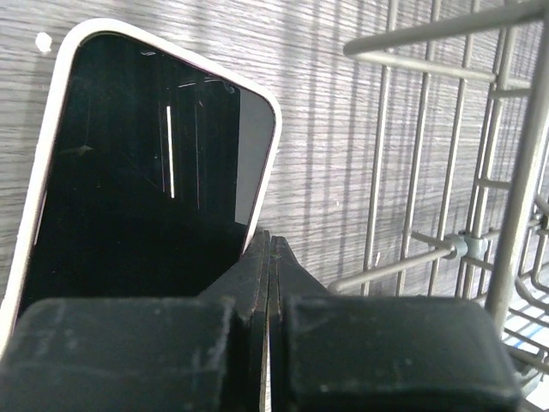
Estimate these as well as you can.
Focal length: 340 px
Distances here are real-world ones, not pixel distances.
Input: I'd like to know the distance between the spot at pixel 128,245 and the spot at pixel 25,233. A rough figure will do. Tell me briefly.
Output: The distance is about 3 centimetres.
Input: How far is the spot at pixel 25,233 from where the picture was taken? A rough figure will do. Tell me briefly.
Output: Roughly 10 centimetres.
Input: The spot at pixel 475,132 and the spot at pixel 455,24: distance? A rough figure will do. Tell me briefly.
Output: Around 18 centimetres, point to point.
Input: i need the depth for the spot at pixel 475,132
A rough figure will do. Tell me briefly.
Output: The depth is 23 centimetres.
Input: Checking: how far is the spot at pixel 455,24 from my camera right now? A rough figure will do. Tell me briefly.
Output: Estimated at 8 centimetres.
Input: Compute the depth of the spot at pixel 128,245 in camera coordinates. A rough figure will do. Tell me briefly.
Output: It's about 11 centimetres away.
Input: Distance of the spot at pixel 3,233 relative to the spot at pixel 202,208? A rough figure will do. Tell me briefly.
Output: My estimate is 6 centimetres.
Input: For this image, determine the depth of the spot at pixel 3,233. A rough figure will do. Tell me briefly.
Output: Roughly 10 centimetres.
